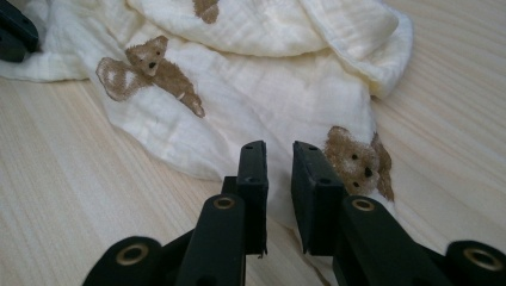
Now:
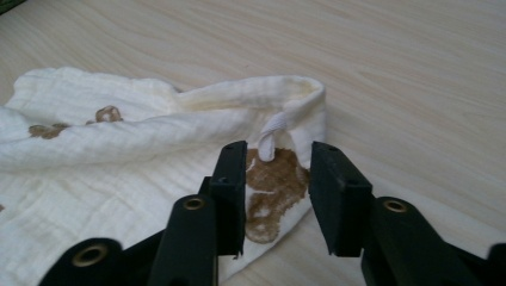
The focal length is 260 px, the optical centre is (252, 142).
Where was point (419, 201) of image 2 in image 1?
out of view
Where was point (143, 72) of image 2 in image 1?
out of view
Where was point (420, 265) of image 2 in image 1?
on the gripper
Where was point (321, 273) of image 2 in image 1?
[488, 138]
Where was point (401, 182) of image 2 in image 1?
out of view
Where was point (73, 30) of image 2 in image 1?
out of view
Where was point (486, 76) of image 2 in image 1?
out of view
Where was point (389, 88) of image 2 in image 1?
out of view
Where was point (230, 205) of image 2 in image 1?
on the gripper
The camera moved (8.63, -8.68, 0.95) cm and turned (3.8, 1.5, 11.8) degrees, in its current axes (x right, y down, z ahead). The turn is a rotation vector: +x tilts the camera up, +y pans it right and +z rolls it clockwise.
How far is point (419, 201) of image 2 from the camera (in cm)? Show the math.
Match in image 1: out of view, so can't triangulate
Depth ≈ 14.6 cm
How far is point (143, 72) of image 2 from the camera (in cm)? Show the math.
Match in image 1: out of view, so can't triangulate
Depth ≈ 22.4 cm
